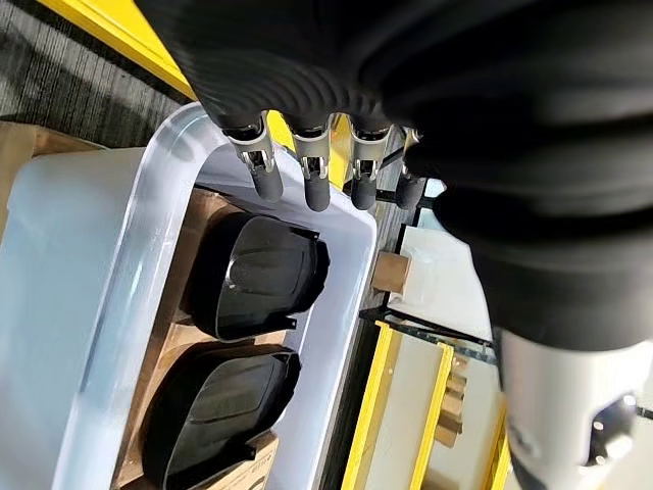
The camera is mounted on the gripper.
- Distance of the spot at [279, 243] from the lens? In inches, please.
- The estimated depth of the spot at [279, 243] from the camera is 14.2 inches.
- How far back from the lens is the spot at [49, 259]? In inches, please.
- The spot at [49, 259] has a depth from the camera of 10.6 inches.
- What's the distance between the spot at [422, 404] and the spot at [279, 243]? In inches, please.
- The spot at [422, 404] and the spot at [279, 243] are 54.1 inches apart.
- Please determine whether the spot at [422, 404] is closer to the camera than the spot at [601, 134]. (Y/N)
- N
